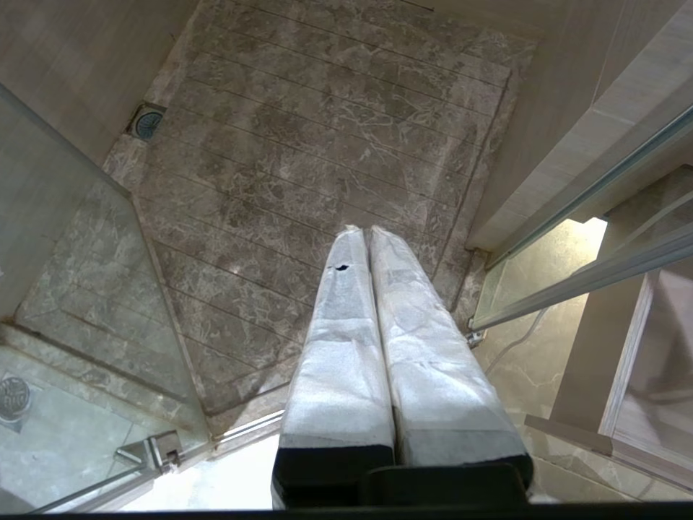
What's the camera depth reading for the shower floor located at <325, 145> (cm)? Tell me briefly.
About 108.2 cm.
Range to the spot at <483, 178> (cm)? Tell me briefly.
It's about 106.5 cm away.
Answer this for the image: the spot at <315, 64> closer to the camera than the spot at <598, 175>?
no
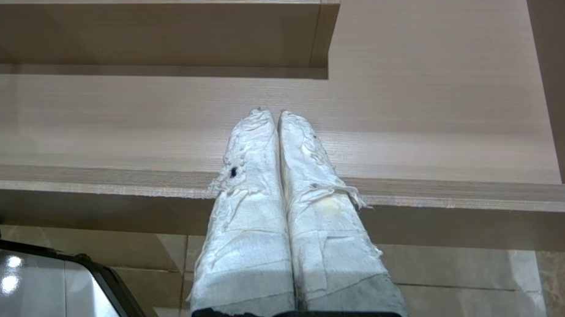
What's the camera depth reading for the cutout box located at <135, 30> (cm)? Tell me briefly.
About 40.5 cm.
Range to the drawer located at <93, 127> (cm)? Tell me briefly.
It's about 44.9 cm away.
